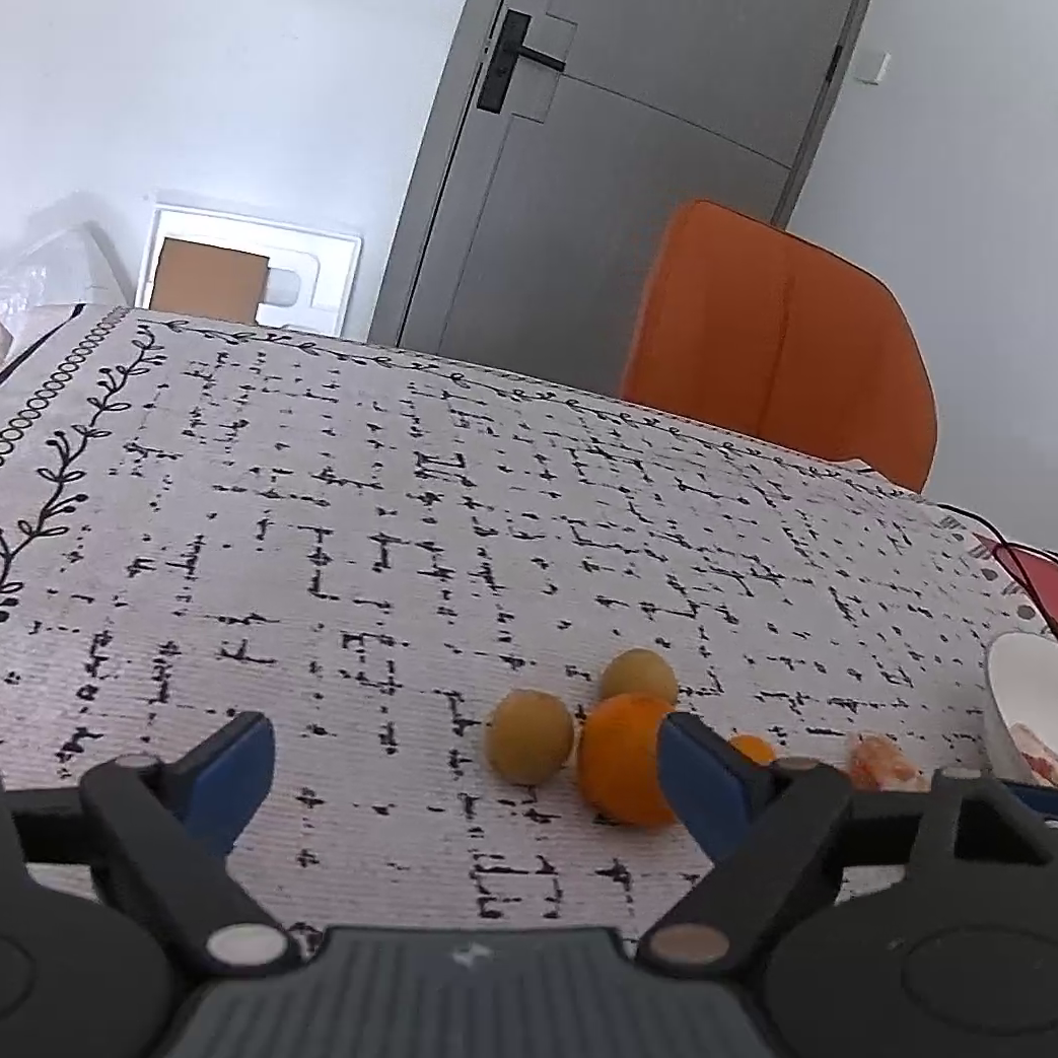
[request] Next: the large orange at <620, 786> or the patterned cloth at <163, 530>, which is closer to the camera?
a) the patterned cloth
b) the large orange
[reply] b)
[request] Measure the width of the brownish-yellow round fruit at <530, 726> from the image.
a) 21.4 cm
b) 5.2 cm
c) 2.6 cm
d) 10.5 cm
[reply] c)
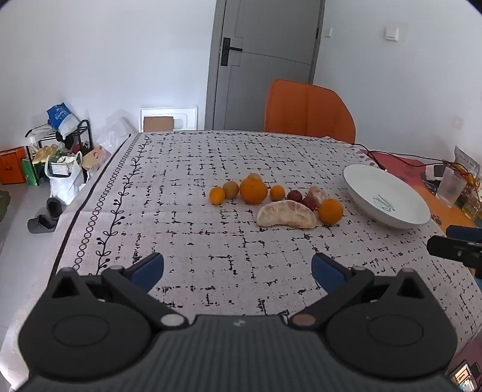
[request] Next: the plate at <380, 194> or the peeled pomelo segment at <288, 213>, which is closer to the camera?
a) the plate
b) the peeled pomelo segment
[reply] b)
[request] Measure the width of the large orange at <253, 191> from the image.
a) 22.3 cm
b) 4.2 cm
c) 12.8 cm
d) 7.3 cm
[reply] b)
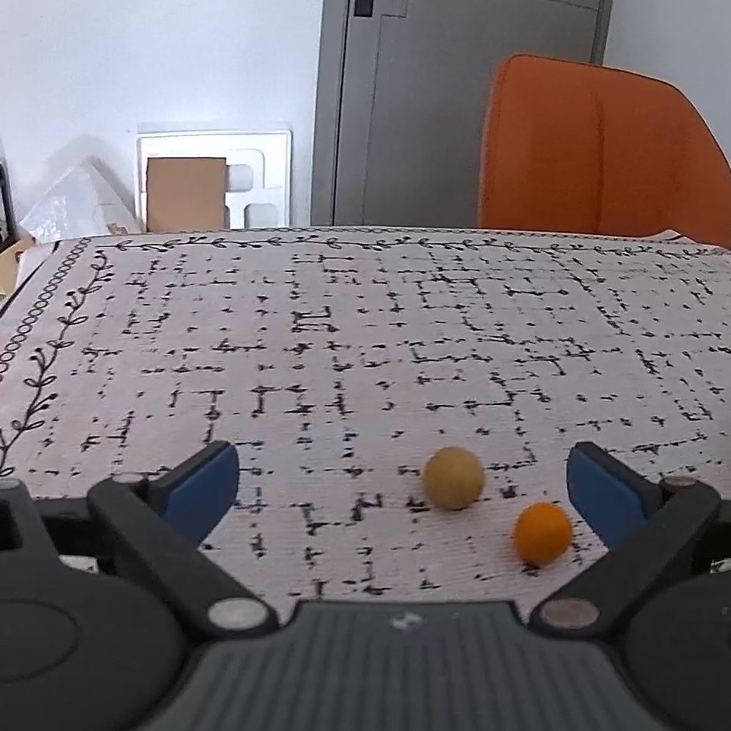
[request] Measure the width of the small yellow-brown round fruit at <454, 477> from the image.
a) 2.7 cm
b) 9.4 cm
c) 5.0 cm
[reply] a)
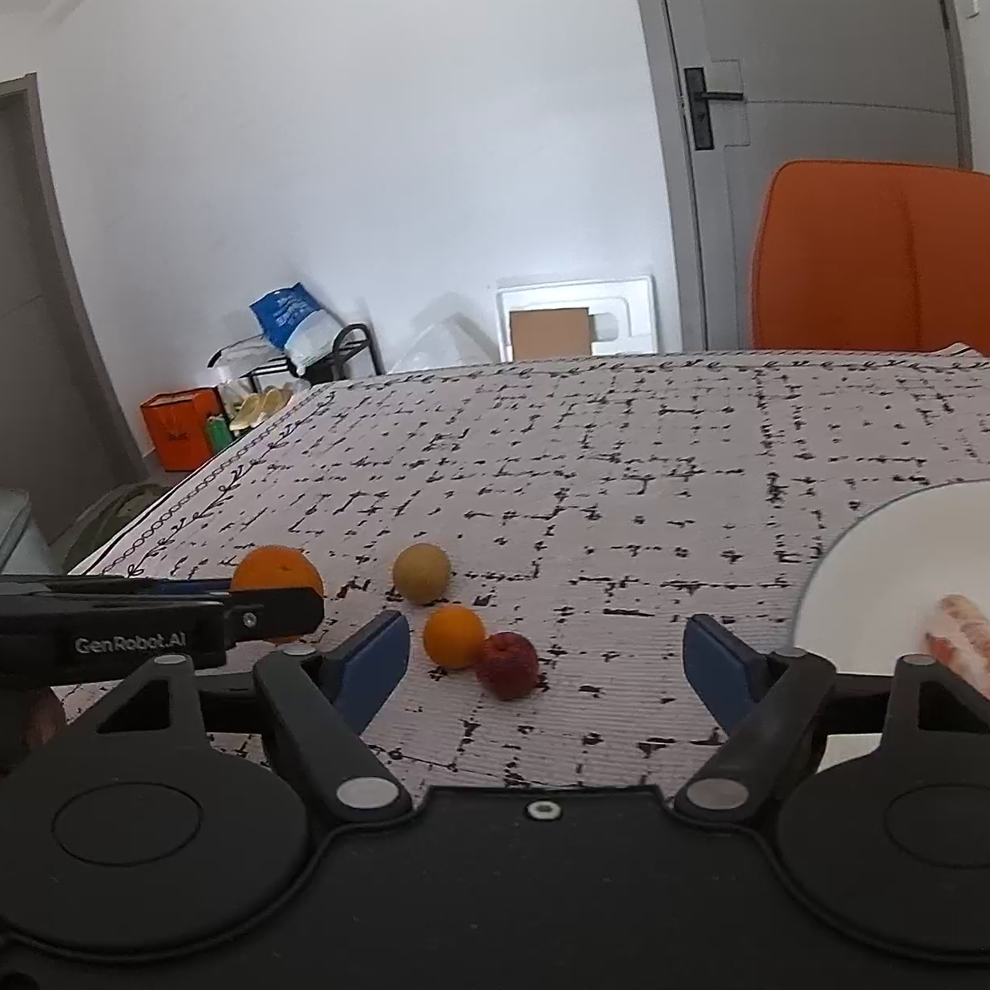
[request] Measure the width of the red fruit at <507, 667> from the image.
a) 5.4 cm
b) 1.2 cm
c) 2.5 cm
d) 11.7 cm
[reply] c)
